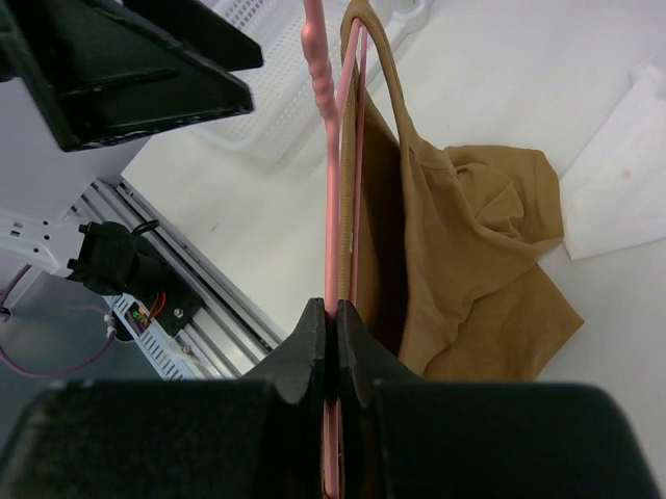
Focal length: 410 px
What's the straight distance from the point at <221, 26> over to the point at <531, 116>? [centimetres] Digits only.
40.5
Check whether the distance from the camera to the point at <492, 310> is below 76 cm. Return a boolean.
true
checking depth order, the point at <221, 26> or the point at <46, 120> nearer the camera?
point at <46, 120>
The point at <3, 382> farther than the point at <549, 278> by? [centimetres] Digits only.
25.2
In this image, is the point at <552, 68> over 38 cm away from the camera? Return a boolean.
true
